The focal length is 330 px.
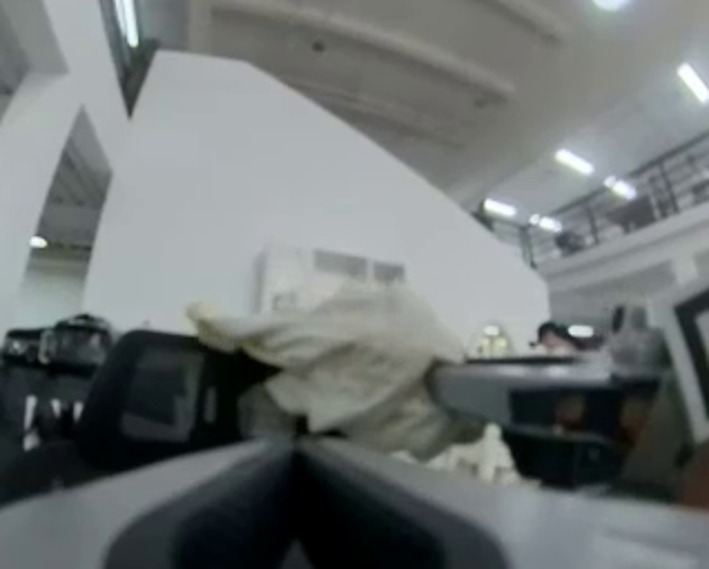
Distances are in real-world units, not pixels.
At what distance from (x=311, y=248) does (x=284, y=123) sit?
1226 mm

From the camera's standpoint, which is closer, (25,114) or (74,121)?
(25,114)

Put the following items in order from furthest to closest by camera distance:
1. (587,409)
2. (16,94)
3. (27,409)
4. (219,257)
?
(219,257), (16,94), (27,409), (587,409)

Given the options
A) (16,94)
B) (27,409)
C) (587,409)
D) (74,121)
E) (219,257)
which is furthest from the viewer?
(219,257)

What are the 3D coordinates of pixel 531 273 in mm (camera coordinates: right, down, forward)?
(1834, -106, 3385)

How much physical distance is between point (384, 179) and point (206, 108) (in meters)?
1.603

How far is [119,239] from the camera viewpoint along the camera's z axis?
1.831 metres

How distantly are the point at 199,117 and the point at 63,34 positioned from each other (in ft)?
4.538

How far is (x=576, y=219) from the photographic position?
18.279 feet

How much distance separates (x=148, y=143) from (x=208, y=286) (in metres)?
1.203

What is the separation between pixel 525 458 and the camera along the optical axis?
20.5cm

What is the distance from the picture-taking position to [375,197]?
274.9cm

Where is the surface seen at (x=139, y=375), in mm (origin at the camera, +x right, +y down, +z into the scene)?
(-236, 106, 318)

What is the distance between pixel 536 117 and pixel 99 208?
7.269 meters

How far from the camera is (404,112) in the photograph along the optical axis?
20.804 feet

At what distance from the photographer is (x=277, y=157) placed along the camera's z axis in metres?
2.455

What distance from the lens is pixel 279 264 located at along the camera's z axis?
6.742 feet

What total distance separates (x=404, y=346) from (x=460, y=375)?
3.8 cm

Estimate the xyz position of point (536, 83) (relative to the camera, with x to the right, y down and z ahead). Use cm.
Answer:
(359.7, -373.2, 564.9)

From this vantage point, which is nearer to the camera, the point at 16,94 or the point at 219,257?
the point at 16,94

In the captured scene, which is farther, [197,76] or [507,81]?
[507,81]

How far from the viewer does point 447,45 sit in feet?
16.308

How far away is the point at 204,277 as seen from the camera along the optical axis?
2.011 meters
